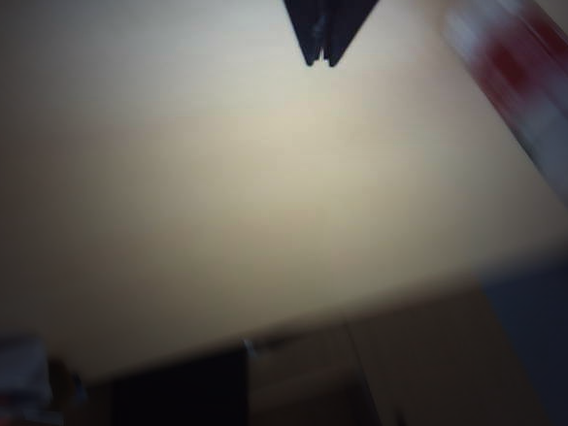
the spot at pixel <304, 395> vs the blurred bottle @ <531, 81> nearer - the blurred bottle @ <531, 81>
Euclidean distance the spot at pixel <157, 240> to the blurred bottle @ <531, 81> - 15 inches
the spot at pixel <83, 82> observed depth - 12 inches
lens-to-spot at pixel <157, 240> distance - 19 inches
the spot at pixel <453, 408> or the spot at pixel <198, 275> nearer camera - the spot at pixel <198, 275>
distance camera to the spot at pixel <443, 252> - 30 inches
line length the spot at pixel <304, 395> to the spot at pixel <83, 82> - 66 inches
